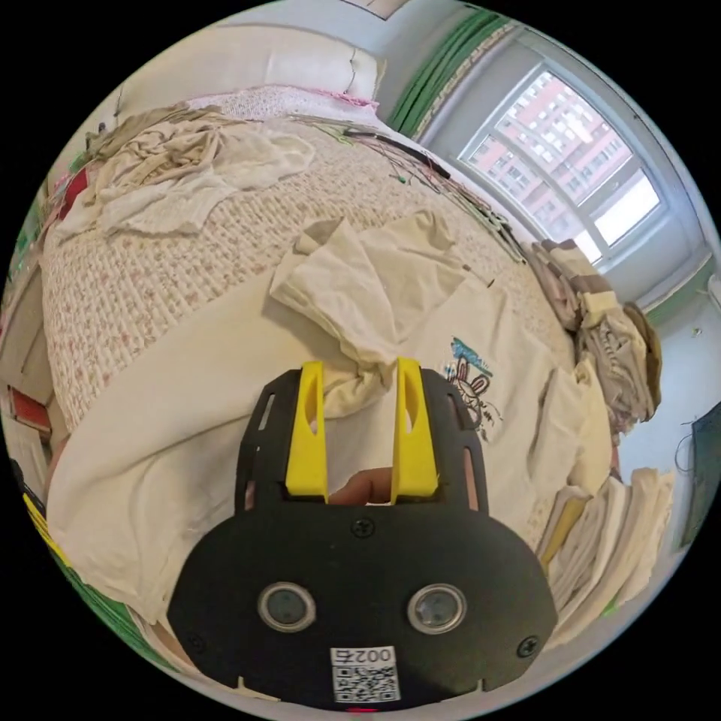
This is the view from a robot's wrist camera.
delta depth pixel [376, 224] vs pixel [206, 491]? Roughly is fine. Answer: around 20 cm
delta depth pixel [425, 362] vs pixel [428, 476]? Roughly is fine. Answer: around 18 cm
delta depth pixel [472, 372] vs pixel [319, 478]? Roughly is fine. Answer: around 20 cm
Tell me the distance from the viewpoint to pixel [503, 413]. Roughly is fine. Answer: around 25 cm
